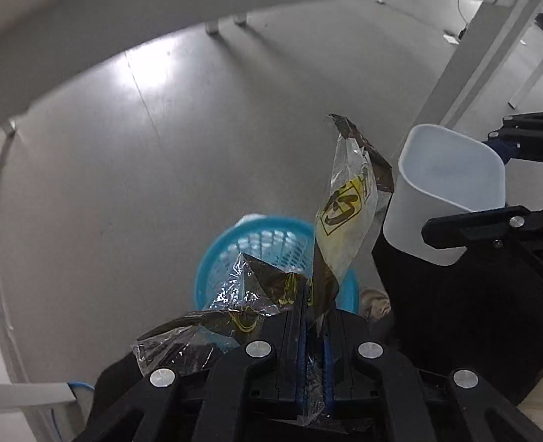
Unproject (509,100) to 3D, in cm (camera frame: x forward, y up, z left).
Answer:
(113.0, 62.5, -118.7)

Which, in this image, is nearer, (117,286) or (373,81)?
(117,286)

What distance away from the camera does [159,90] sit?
2.895 feet

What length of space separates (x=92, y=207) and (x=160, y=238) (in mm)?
227

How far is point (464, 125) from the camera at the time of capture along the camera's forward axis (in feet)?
3.29

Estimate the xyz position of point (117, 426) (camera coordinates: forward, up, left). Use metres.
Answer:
(0.058, -0.051, 0.040)

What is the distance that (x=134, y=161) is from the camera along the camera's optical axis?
0.77 metres

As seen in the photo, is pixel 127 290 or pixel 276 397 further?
pixel 127 290

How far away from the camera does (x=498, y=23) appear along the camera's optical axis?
28.4 centimetres

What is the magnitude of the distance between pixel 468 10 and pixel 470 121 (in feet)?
4.33

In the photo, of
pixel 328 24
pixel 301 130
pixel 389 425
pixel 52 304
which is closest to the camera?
pixel 389 425

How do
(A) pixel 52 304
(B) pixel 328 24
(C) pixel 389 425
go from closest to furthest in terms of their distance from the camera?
1. (C) pixel 389 425
2. (A) pixel 52 304
3. (B) pixel 328 24

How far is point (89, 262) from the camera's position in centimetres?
65.1

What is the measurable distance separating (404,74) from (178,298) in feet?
3.53

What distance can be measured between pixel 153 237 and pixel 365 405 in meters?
0.68

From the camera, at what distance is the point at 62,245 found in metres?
0.67

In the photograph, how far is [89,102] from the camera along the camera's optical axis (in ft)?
2.85

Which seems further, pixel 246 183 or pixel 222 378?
pixel 246 183

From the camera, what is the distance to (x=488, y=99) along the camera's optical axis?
1.12m

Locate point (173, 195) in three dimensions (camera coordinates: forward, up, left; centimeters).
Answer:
(72.8, 6.1, 24.1)

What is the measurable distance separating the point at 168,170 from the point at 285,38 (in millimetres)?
711

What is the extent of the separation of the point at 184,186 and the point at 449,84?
0.62m

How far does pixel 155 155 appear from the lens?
777 millimetres
